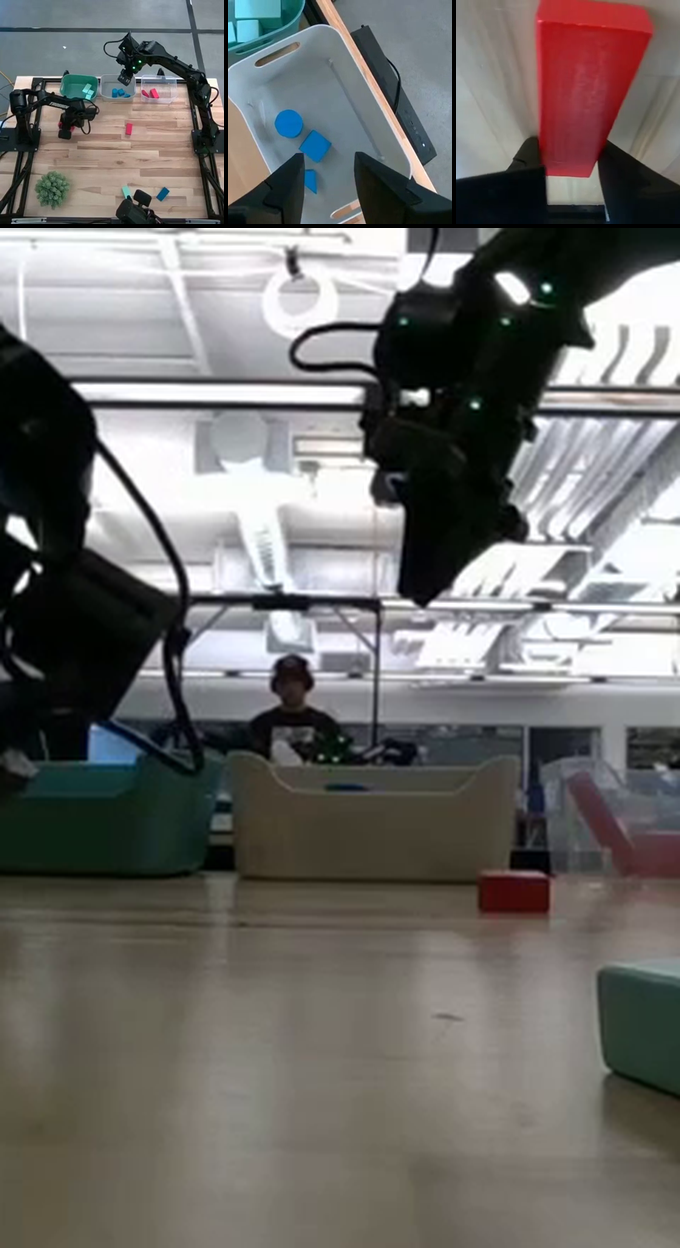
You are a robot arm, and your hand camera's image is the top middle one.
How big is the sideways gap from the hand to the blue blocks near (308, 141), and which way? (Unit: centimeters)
1.4 centimeters to the left.

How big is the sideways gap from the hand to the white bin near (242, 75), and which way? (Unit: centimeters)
9.1 centimeters to the left.

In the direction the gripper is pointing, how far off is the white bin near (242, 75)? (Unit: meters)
0.164 meters or so.

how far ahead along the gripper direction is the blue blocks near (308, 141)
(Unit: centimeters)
Approx. 15.5 centimeters.

